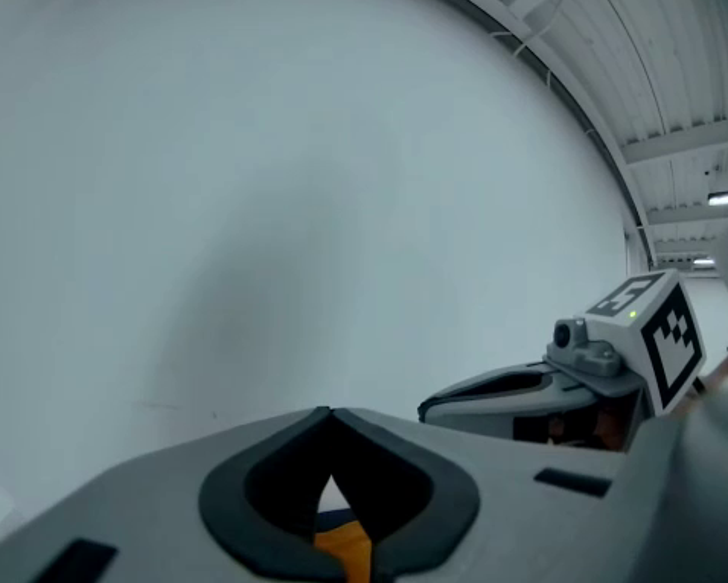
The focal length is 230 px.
The scene depth at the spot at (517, 242) is 29 inches.
The scene depth at the spot at (443, 242) is 24 inches.
The scene depth at the spot at (338, 509) is 17 inches.
The scene depth at the spot at (267, 373) is 16 inches.
The scene depth at the spot at (288, 361) is 17 inches.
The scene depth at the spot at (280, 361) is 16 inches.
Measured in 3D, the distance from the spot at (443, 242) to the spot at (521, 210) is 18 inches.
Looking through the camera, the spot at (521, 210) is about 31 inches away.
